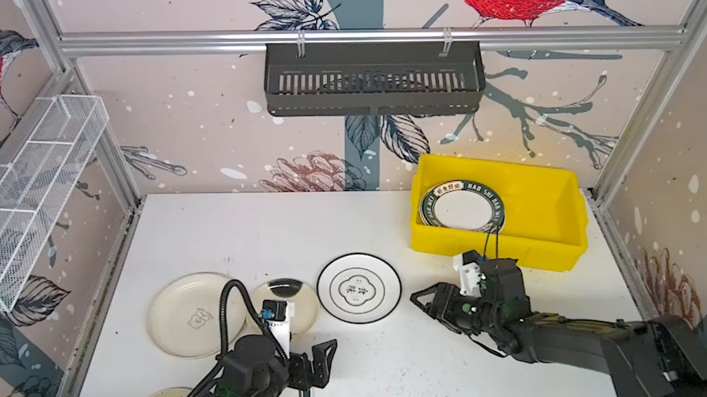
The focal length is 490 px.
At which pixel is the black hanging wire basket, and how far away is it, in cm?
(369, 83), 108.5 cm
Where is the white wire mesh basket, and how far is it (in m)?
(68, 124), 0.947 m
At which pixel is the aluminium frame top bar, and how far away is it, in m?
(630, 39), 0.965 m
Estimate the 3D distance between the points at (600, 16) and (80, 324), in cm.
123.9
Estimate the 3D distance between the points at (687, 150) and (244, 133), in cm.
91.8
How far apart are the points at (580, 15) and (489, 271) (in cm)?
56.4
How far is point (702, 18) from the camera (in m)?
0.92
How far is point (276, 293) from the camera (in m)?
1.06
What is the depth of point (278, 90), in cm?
96.5
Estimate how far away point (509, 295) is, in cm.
77.1
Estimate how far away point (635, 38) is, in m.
0.97
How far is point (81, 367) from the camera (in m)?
1.00
